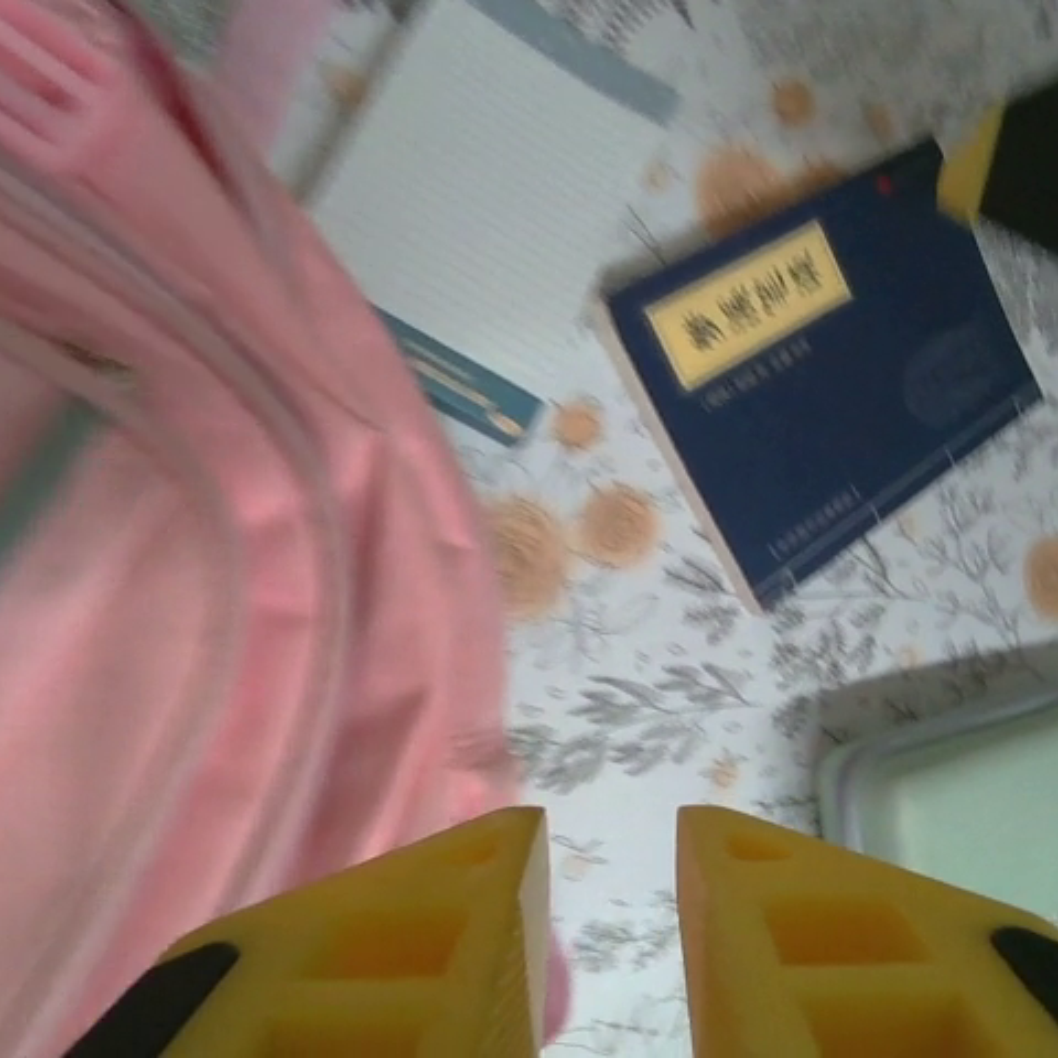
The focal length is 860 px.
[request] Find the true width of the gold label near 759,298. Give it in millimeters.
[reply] approx. 33 mm
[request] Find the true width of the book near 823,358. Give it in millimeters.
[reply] approx. 124 mm
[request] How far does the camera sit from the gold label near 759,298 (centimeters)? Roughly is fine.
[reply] approx. 33 cm
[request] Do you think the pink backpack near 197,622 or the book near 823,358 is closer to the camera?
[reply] the pink backpack
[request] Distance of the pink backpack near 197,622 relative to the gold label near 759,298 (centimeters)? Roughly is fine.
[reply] approx. 23 cm
